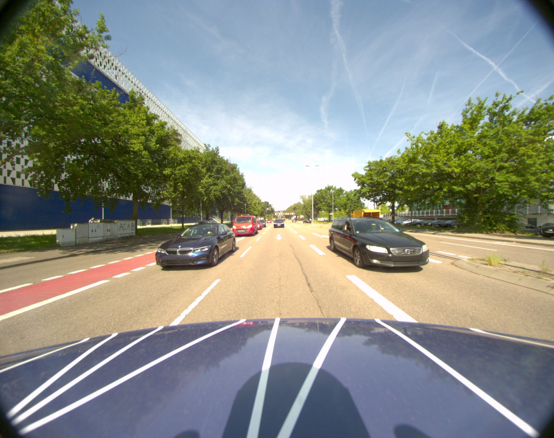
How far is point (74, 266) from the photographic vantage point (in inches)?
313

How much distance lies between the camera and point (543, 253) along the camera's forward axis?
8.85 metres

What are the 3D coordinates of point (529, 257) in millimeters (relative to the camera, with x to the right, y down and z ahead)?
(10175, 1458, 7867)

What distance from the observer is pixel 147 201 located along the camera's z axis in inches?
909

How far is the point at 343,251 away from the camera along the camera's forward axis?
23.1ft

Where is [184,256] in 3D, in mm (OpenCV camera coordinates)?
(-2830, 1065, 5869)

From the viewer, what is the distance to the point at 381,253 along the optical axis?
5524 mm

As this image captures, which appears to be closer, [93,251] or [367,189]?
[93,251]

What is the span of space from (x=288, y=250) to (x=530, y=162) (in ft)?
61.3

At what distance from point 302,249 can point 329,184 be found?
66.1 metres

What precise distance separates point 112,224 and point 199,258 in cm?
1461

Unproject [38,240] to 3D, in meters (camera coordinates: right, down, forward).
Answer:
(-16.59, 1.32, 13.49)

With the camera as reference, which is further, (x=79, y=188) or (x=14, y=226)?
(x=14, y=226)

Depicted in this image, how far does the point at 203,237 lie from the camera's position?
861 cm

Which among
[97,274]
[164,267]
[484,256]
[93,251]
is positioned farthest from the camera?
[93,251]

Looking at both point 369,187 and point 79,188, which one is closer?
point 79,188

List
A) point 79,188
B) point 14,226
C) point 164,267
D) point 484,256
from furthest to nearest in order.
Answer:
1. point 14,226
2. point 79,188
3. point 484,256
4. point 164,267

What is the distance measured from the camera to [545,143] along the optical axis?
15.1 meters

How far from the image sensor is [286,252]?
31.1 feet

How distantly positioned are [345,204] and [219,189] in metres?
31.7

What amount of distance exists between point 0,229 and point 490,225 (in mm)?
48190

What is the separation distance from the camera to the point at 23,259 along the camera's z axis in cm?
894

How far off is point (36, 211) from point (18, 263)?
22.3 meters
